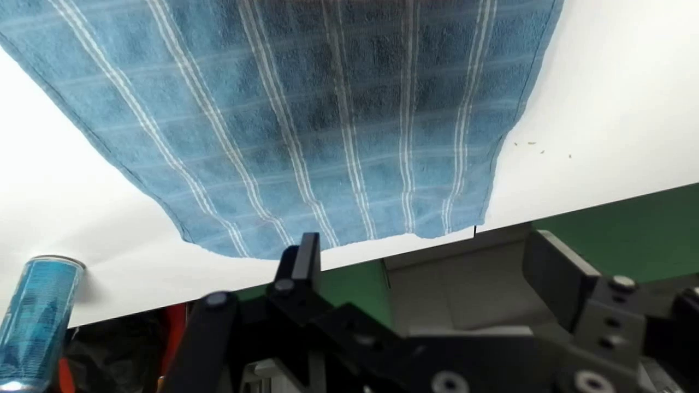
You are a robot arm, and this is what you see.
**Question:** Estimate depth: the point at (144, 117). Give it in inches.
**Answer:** Somewhere near 12.3 inches.

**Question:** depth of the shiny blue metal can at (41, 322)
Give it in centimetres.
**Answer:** The depth is 44.8 centimetres.

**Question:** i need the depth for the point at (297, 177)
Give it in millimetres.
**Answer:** 399 millimetres.

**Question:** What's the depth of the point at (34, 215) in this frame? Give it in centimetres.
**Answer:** Around 41.6 centimetres.

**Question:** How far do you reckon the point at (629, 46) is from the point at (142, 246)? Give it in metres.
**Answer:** Just about 0.584 metres.

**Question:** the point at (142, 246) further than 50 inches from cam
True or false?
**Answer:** false

